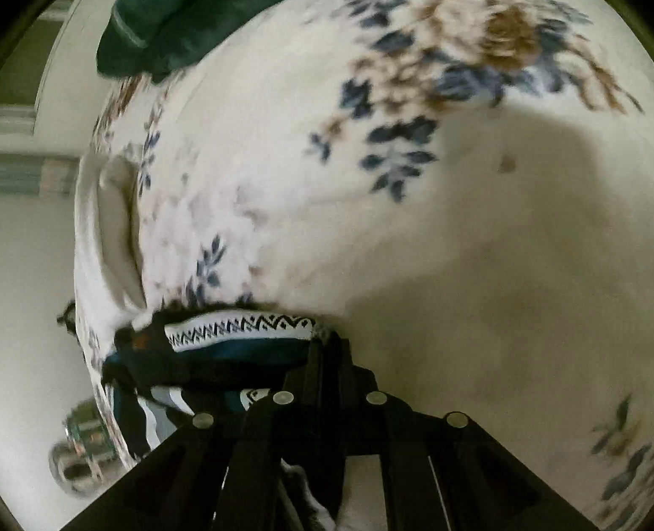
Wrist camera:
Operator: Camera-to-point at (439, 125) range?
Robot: About 10.2 centimeters.
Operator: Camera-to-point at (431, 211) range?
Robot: About 10.5 centimeters.
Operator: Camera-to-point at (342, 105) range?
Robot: About 12.4 centimeters.
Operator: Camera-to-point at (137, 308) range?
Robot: About 22.8 centimeters.
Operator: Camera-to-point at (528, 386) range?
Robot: About 8.0 centimeters.
